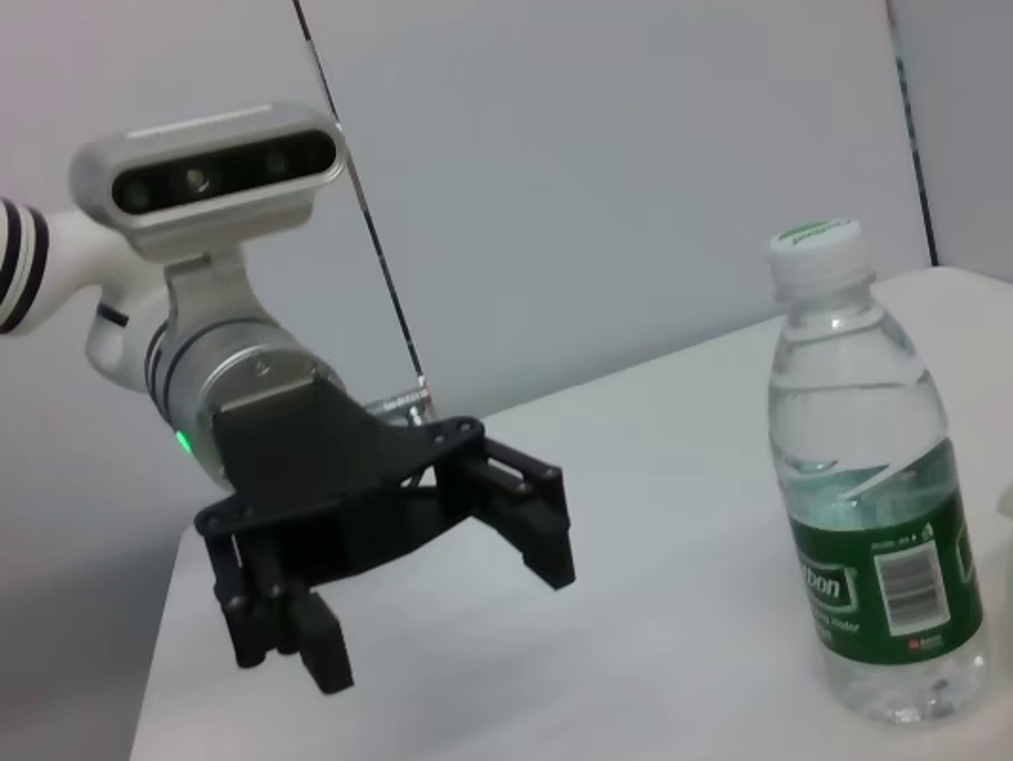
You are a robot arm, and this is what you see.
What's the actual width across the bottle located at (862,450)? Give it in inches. About 2.2 inches.
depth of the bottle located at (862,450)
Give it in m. About 0.374 metres.
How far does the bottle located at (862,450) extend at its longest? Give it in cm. About 18.3 centimetres.
